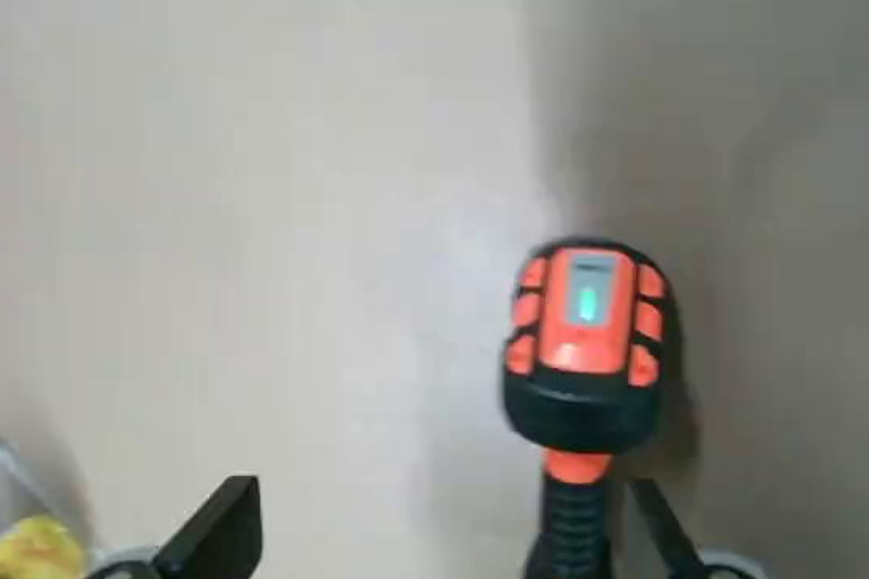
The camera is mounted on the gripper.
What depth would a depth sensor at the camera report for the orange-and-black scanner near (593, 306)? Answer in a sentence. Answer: From where the picture was taken, the orange-and-black scanner near (593, 306) is about 255mm away.
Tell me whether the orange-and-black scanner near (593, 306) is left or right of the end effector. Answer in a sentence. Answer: With respect to the fingers, the orange-and-black scanner near (593, 306) is located on the right.
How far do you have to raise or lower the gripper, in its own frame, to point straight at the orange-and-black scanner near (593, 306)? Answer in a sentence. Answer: In the gripper's frame, the orange-and-black scanner near (593, 306) sits relative to its pointing line, up or down, at 30mm up.
